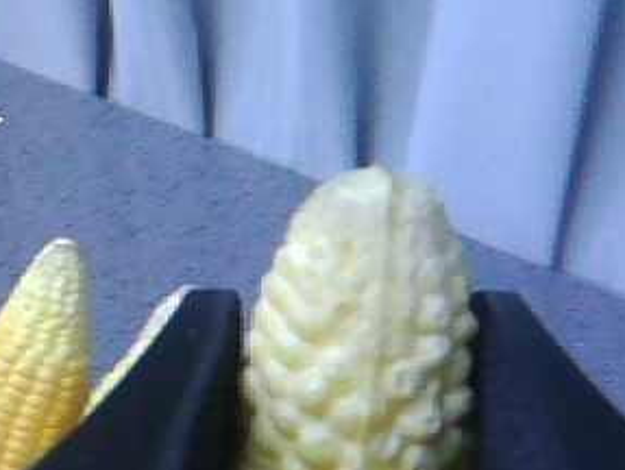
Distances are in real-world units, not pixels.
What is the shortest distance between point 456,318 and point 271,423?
19mm

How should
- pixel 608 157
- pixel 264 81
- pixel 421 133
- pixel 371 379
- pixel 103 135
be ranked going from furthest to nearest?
pixel 103 135
pixel 264 81
pixel 421 133
pixel 608 157
pixel 371 379

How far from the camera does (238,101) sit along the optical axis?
713 millimetres

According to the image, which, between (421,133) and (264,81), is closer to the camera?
(421,133)

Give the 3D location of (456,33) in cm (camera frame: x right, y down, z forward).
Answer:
(7.7, -10.8, 56.7)

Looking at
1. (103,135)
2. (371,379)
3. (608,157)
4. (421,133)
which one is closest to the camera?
(371,379)

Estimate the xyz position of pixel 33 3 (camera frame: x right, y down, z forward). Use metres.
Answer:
(-0.193, -0.161, 0.741)

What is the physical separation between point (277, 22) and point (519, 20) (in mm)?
171

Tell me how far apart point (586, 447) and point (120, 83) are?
2.270 feet

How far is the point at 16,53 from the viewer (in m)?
0.79

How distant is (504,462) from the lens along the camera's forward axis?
9.5 cm

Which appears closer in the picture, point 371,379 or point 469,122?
point 371,379

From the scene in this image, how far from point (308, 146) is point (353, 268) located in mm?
587

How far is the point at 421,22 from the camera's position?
0.59 meters

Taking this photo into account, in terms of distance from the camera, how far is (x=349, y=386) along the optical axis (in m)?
0.10

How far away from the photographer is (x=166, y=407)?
9.1cm

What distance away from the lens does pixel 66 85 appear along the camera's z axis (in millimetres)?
779

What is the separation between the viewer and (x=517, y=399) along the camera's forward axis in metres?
0.09

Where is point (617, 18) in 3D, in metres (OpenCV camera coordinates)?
(0.153, -0.108, 0.524)

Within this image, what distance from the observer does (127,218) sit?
0.67 m

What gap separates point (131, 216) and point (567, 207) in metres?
0.27

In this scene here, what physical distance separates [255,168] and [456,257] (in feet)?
2.01

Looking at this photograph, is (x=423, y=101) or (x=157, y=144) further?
(x=157, y=144)
